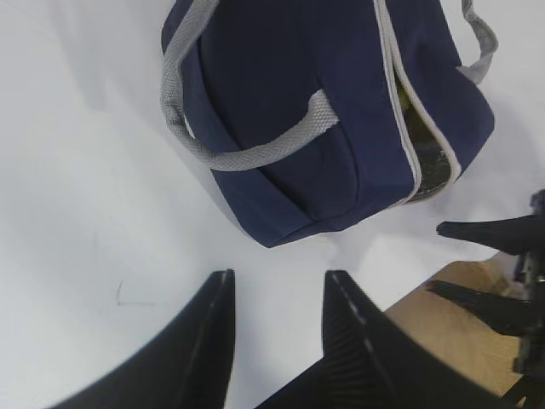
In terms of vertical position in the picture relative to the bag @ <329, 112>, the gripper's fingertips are further down.
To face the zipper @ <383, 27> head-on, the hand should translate 0.06 m to the right and 0.08 m up.
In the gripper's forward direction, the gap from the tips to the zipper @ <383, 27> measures 0.16 m.
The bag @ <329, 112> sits 0.13 m from the gripper's fingertips.
